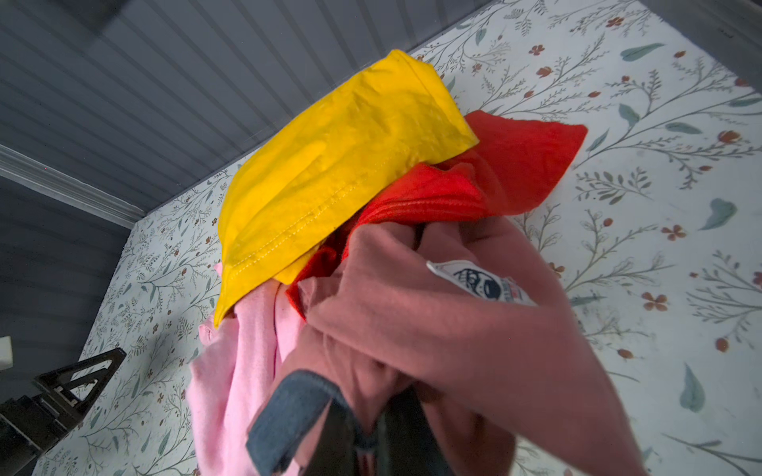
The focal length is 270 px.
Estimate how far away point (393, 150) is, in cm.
20.8
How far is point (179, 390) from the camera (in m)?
0.400
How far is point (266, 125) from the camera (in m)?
0.605
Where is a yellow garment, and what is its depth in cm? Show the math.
Pixel: (390, 123)
Opposite edges: (222, 251), (444, 87)
Size in the image = √((444 - 222)² + (251 - 87)²) = 276 px
Actual size ≈ 24.0 cm
Depth = focal length · actual size / size in the image = 270 · 24.0 / 276 = 23.5 cm
